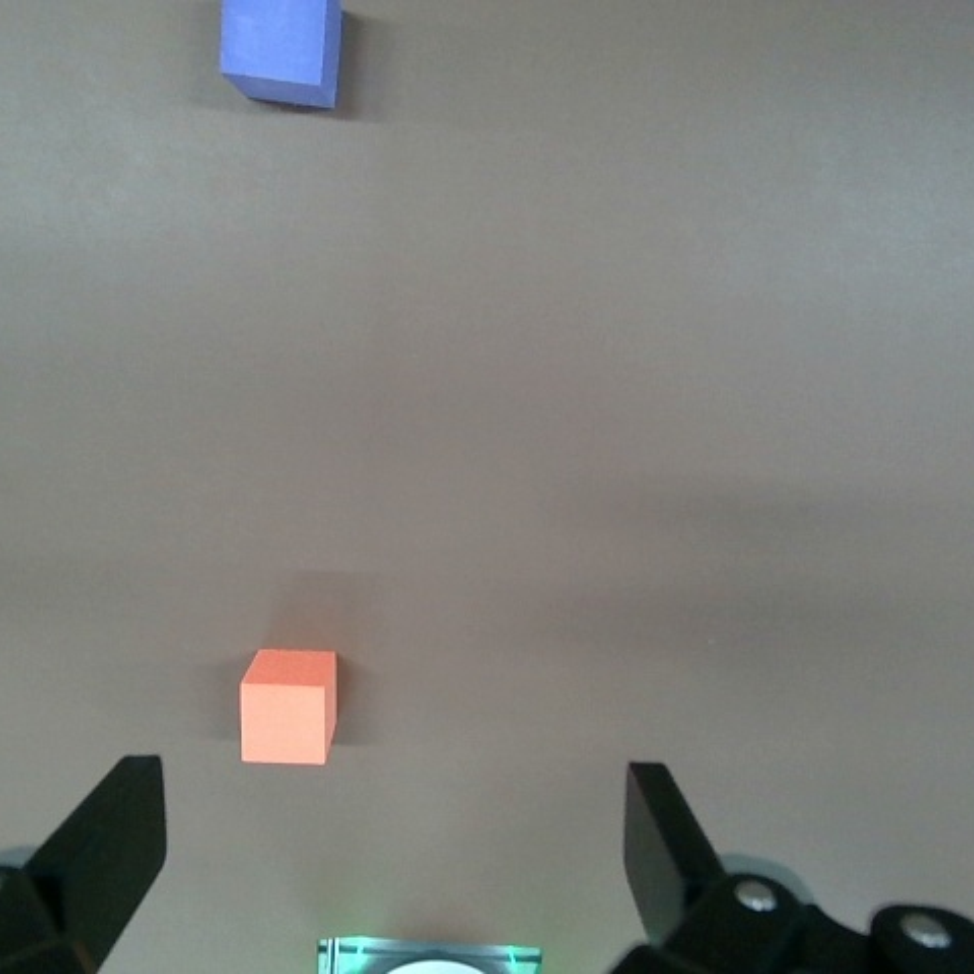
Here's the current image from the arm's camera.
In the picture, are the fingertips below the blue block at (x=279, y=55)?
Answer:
Yes
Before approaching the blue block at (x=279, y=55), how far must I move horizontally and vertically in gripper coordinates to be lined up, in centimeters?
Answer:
Left 8.9 cm, then up 28.0 cm
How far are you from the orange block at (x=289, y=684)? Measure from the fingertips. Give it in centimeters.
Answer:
42.4 cm
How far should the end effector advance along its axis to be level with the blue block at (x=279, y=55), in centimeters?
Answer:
33.2 cm
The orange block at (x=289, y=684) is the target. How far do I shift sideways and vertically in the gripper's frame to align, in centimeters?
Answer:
Left 10.4 cm, then down 12.7 cm
